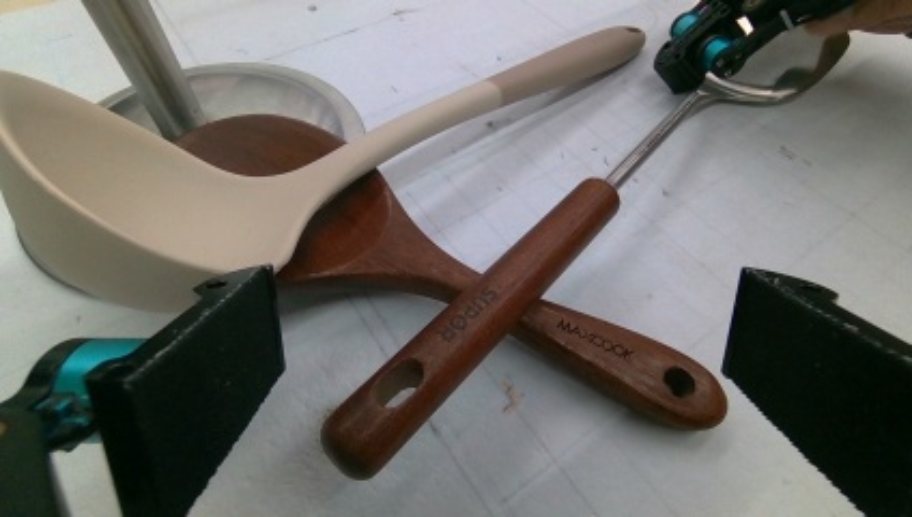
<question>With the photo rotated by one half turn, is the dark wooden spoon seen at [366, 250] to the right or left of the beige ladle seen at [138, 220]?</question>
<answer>left</answer>
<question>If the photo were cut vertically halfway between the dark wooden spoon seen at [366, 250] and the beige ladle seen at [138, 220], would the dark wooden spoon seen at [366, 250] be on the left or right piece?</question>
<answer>right</answer>
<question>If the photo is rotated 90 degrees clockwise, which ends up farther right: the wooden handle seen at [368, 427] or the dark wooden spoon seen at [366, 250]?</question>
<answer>the dark wooden spoon</answer>
